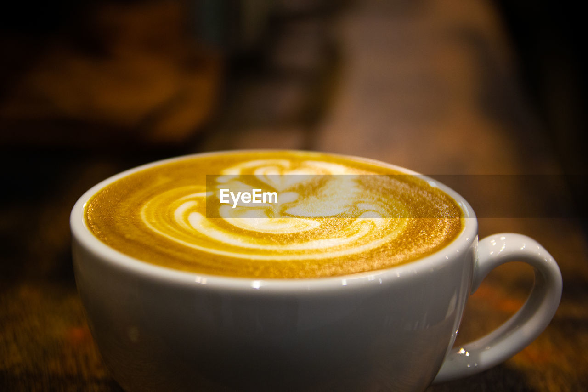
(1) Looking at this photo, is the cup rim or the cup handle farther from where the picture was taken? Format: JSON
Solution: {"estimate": "cup handle"}
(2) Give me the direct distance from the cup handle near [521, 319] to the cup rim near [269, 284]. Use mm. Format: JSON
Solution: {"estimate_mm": 89}
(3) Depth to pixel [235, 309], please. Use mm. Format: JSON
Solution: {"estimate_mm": 165}
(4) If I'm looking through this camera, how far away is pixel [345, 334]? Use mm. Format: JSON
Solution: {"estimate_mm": 169}
